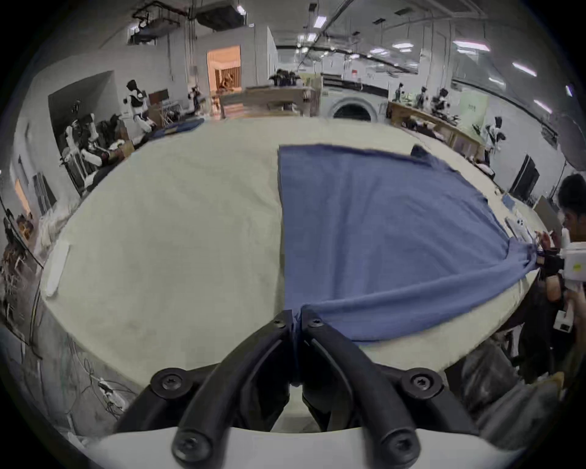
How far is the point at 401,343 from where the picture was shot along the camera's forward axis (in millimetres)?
122

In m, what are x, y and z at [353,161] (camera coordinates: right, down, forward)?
(0.142, -0.173, 0.369)

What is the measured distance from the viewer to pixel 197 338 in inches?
5.31

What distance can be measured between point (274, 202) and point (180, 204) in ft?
0.561

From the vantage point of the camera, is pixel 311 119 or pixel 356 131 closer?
pixel 356 131

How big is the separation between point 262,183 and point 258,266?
0.566ft

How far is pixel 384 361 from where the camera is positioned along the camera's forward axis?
0.373ft

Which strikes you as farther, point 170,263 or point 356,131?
point 356,131

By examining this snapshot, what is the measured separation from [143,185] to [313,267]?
0.449 meters

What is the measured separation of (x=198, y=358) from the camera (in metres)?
0.122

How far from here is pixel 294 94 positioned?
1.145 m

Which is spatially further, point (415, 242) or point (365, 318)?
point (415, 242)

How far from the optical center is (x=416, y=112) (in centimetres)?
102.1

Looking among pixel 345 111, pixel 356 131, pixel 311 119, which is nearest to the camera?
pixel 356 131

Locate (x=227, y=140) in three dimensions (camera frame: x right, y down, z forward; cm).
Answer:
(-21.3, -30.8, 48.9)

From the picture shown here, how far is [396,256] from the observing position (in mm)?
203

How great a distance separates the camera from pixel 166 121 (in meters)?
2.751

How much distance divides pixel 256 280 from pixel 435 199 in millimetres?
393

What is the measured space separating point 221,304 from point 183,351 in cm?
6.6

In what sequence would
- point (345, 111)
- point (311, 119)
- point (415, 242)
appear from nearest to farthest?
point (415, 242) < point (311, 119) < point (345, 111)

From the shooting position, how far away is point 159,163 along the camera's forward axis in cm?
40.0

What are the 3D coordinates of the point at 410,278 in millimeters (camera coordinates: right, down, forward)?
(146, 54, 180)

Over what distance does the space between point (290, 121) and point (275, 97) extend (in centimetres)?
77.4
